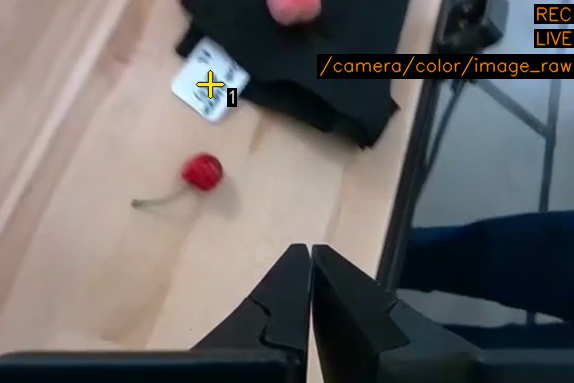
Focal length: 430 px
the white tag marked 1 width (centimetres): 3.9
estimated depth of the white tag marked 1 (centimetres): 26.9
